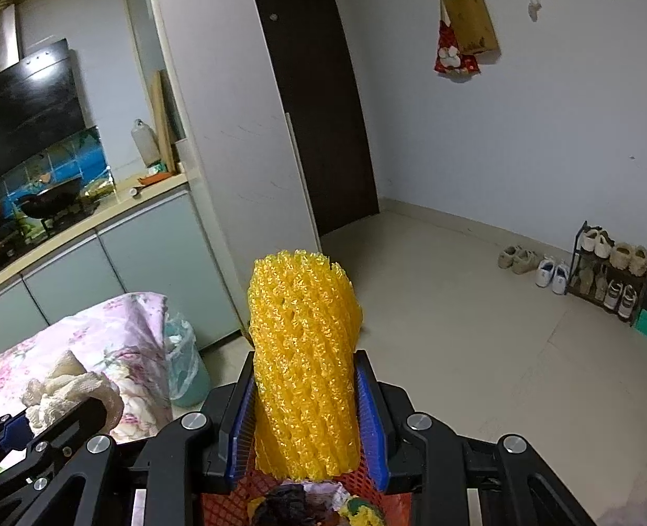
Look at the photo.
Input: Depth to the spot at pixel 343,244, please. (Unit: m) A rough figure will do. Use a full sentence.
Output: The spot at pixel 343,244 has a depth from the camera of 2.03 m.
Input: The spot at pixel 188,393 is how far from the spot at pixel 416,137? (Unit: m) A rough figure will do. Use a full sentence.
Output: The real-world distance between the spot at pixel 416,137 and the spot at pixel 188,393 is approximately 1.86 m.
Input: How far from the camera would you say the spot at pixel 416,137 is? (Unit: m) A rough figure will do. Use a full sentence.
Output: The scene depth at the spot at pixel 416,137 is 1.87 m.
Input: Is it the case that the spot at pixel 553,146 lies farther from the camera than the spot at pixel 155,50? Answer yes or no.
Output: Yes.
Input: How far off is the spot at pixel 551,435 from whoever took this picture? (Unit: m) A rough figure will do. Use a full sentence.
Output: Measured from the camera, the spot at pixel 551,435 is 0.68 m away.
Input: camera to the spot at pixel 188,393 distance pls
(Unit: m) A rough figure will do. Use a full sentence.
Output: The spot at pixel 188,393 lies at roughly 1.02 m from the camera.
